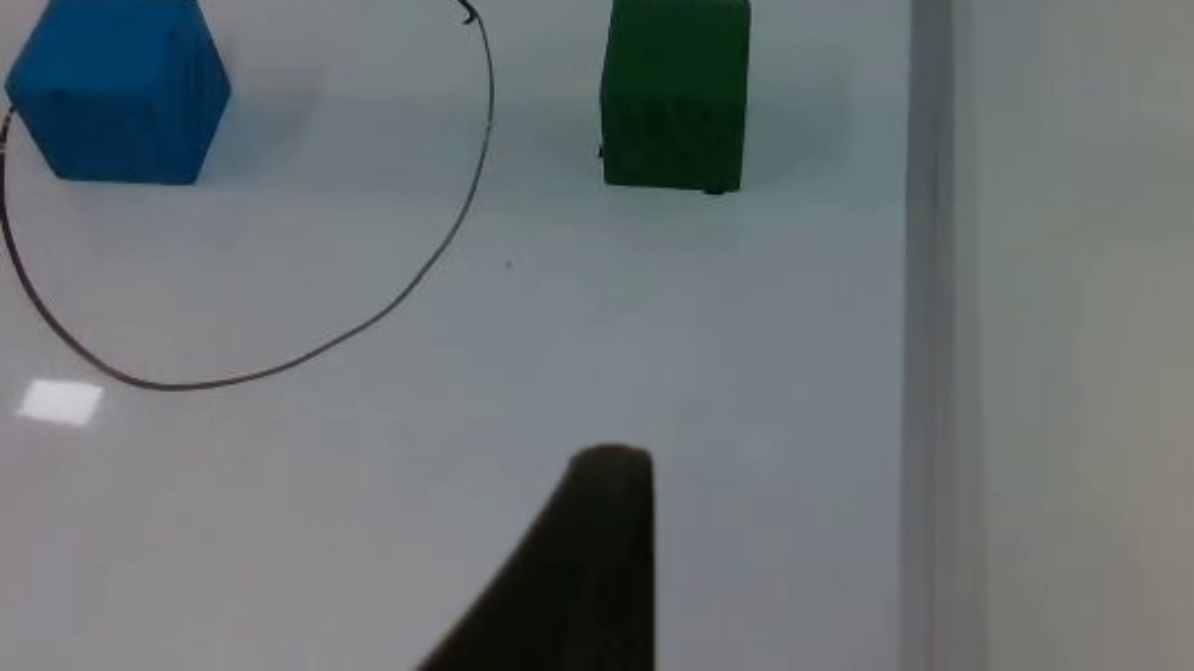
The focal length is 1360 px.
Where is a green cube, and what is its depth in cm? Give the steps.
Location: (678, 50)
Edge pixels: (601, 88), (744, 96)
Size in pixels = √((744 - 601)² + (96 - 88)²) = 143 px
Physical size ≈ 4.7 cm
Distance = focal length × physical size / size in pixels = 1360 × 4.7 / 143 = 44.7 cm
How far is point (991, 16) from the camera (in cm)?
55.2
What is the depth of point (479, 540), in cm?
39.8
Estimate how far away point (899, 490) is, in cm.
40.7
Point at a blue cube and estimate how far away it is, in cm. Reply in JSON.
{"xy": [117, 83], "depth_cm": 45.1}
